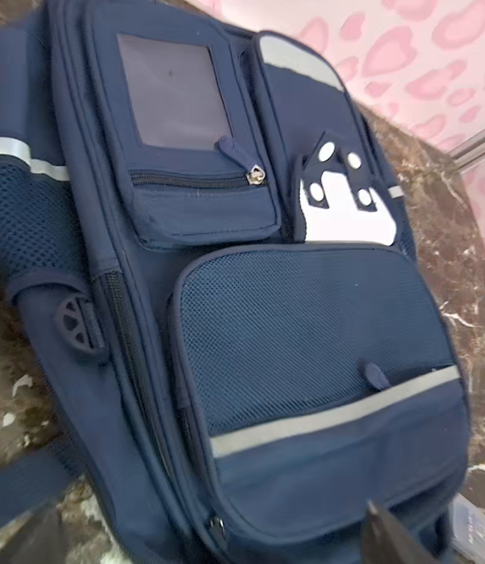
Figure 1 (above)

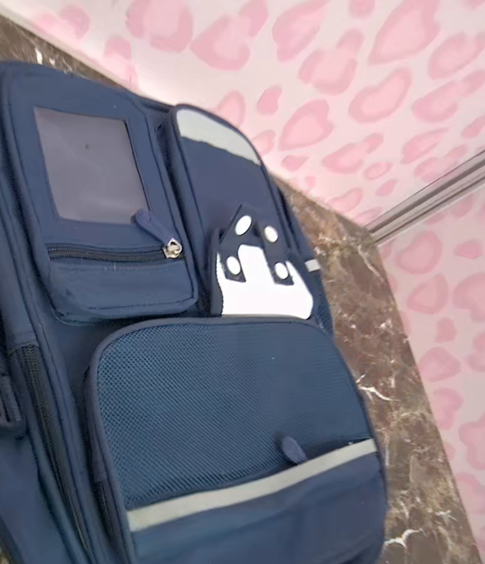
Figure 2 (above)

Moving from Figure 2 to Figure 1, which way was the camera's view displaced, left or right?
Left.
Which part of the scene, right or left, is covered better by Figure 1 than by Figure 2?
Left.
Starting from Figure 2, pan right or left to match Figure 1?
Left.
